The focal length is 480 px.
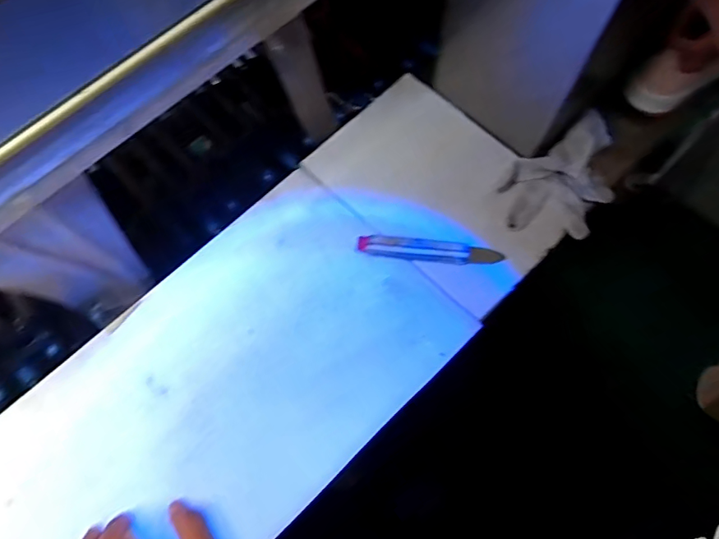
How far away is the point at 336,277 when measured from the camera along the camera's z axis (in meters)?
0.55

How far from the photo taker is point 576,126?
571mm

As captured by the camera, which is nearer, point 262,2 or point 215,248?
point 262,2

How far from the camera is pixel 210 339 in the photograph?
1.740 feet

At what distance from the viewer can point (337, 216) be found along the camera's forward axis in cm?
57.8

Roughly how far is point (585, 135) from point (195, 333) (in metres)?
0.51

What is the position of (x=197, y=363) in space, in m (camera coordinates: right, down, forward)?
(-0.177, 0.103, 0.522)

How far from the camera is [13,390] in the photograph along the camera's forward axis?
0.57m

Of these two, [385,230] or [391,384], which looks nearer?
[391,384]

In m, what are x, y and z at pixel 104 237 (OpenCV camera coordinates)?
(-0.252, -0.031, 0.473)

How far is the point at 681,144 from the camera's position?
1034 millimetres

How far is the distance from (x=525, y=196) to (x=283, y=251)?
29.2cm

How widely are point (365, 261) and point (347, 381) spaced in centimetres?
13.7

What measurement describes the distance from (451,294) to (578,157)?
0.22 metres

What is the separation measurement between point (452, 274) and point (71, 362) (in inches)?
17.18

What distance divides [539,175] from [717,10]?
290 mm

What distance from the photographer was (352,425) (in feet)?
1.65

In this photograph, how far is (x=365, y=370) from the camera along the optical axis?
51.9 cm

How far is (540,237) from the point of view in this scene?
55.3cm

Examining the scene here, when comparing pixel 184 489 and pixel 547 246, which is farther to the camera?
pixel 547 246

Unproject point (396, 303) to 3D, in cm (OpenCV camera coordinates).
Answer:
(4.3, 3.9, 54.5)
